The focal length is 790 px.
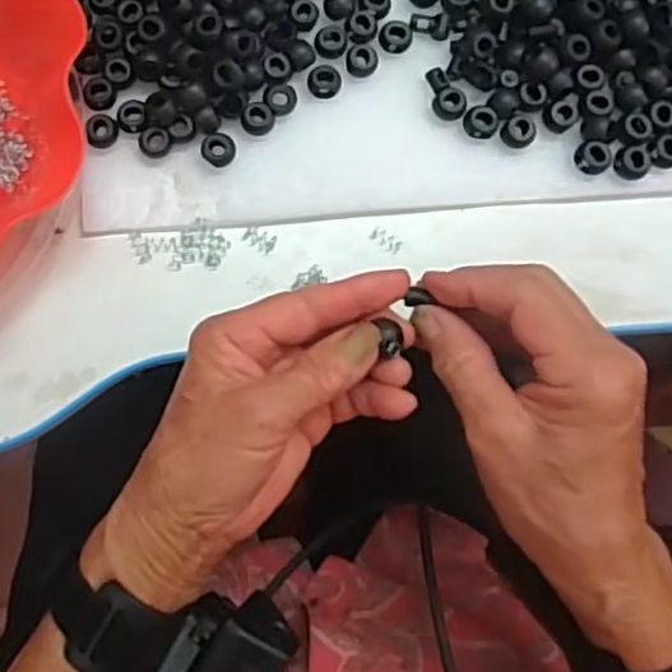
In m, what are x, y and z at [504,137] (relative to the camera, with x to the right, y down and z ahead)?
(0.088, -0.107, 0.417)

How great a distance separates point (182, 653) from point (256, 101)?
257 millimetres

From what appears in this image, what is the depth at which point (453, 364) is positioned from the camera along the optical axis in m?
0.344

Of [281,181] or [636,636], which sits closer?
[636,636]

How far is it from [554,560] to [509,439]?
4.7cm

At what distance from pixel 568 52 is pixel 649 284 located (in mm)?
128

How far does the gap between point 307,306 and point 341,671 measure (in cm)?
17.8

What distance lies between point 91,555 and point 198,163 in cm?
19.3

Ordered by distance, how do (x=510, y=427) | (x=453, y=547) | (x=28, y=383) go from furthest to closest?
(x=453, y=547), (x=28, y=383), (x=510, y=427)

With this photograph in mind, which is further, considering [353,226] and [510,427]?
[353,226]

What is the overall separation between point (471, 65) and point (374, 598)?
0.301m

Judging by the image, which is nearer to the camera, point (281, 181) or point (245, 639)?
point (245, 639)

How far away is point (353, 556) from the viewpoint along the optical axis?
0.515 meters

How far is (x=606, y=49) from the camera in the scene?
1.354 feet

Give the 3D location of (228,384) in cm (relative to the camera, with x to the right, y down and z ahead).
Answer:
(-4.6, 1.8, 33.3)

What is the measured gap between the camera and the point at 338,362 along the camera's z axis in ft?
1.121

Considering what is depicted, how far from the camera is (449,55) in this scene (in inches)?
16.39

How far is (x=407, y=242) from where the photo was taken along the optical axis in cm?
41.9

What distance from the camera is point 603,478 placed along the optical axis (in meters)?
0.321

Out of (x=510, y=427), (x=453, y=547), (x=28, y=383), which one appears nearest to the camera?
(x=510, y=427)

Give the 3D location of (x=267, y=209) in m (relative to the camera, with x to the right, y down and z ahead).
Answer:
(-0.037, -0.067, 0.408)

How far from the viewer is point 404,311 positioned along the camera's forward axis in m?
0.359

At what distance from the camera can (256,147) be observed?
1.321 feet
